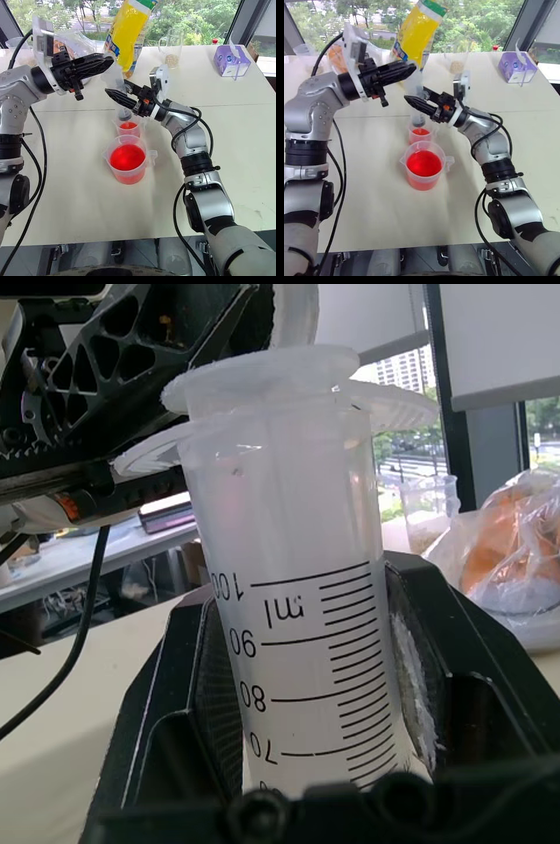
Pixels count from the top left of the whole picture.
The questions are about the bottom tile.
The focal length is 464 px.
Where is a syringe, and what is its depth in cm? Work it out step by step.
Position in the image: (297, 635)
Opposite edges: (214, 590), (383, 553)
Span in pixels = √((383 - 214)² + (590 - 553)²) = 173 px
True span ≈ 3.1 cm
Distance from the camera = focal length × true span / span in pixels = 464 × 3.1 / 173 = 8.3 cm
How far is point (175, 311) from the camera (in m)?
0.085
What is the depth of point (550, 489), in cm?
34.3
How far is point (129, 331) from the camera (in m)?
0.090
